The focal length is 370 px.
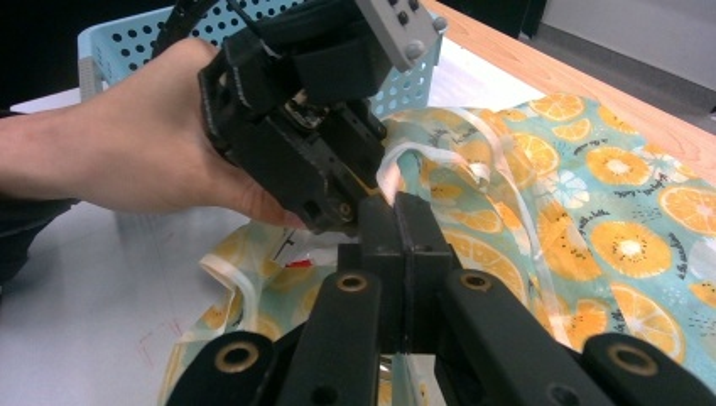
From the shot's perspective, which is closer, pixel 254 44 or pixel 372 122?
pixel 254 44

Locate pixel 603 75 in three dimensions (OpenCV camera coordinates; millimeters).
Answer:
(1012, -522, 1497)

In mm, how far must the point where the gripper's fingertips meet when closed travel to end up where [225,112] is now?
75

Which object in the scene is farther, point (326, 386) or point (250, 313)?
point (250, 313)

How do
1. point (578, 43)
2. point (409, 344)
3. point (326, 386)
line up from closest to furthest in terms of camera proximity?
point (326, 386) < point (409, 344) < point (578, 43)

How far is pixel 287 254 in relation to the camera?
0.24m

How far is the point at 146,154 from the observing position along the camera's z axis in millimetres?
165

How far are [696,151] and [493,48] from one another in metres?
0.25

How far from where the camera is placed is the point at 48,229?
30.4cm

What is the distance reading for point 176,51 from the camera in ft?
0.51

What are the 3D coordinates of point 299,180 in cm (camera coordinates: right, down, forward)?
(-2.3, -0.9, 14.7)

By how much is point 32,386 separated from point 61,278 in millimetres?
77

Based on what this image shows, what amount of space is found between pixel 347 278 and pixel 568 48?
1948mm

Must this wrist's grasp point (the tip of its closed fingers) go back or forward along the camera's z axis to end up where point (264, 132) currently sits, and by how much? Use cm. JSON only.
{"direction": "forward", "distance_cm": 2.6}

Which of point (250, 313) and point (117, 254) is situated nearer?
point (250, 313)

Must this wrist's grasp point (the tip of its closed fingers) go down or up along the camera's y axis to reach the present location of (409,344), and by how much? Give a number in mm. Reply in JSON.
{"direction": "down", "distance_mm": 26}

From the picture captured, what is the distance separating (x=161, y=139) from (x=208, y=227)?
0.14 m

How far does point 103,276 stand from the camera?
0.886 ft

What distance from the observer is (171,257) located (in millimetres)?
277

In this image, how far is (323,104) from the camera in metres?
0.14

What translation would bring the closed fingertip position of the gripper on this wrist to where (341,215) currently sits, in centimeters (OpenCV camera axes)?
(-1.5, -0.1, 4.1)

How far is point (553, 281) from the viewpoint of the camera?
0.741 ft

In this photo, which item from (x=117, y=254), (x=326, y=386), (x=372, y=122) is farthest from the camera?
(x=117, y=254)

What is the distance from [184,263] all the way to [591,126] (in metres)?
0.36

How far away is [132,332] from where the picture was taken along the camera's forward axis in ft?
0.79

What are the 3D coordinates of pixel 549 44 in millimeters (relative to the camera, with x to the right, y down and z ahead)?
(891, -731, 1691)

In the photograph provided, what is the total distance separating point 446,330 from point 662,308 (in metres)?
0.23
